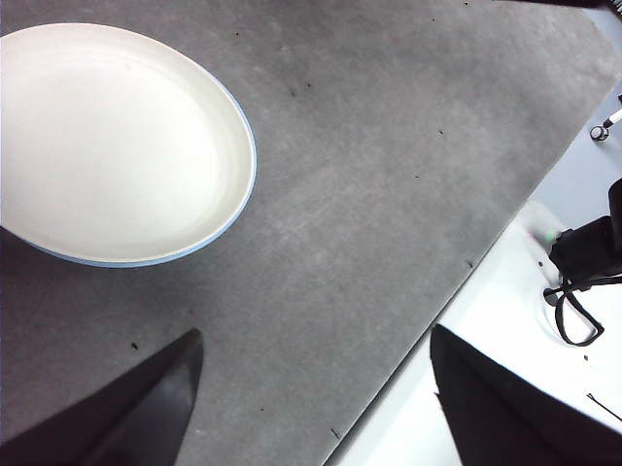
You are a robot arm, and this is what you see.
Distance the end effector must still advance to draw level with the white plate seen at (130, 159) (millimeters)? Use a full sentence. Measured along the approach axis, the fingertips are short of the white plate seen at (130, 159) by 234mm.
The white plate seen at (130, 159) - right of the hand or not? No
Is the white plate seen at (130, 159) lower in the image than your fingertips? No.
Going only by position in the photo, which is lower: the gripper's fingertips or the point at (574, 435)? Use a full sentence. The point at (574, 435) is lower in the photo.
